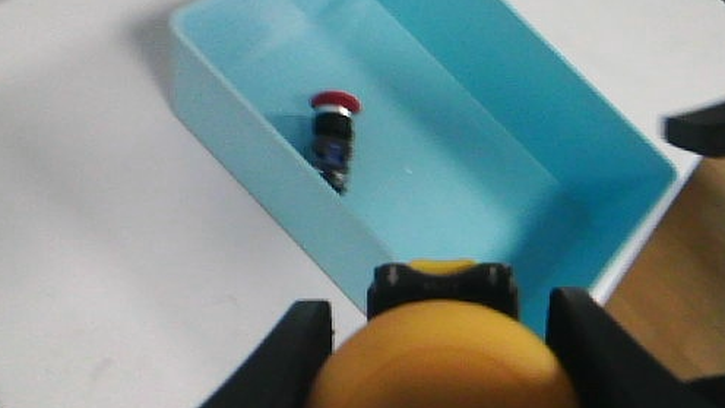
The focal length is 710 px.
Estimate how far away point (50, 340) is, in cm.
42.4
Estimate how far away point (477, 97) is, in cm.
64.0
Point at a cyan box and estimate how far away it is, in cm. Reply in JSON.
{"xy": [493, 158], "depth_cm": 61.8}
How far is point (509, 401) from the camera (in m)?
0.088
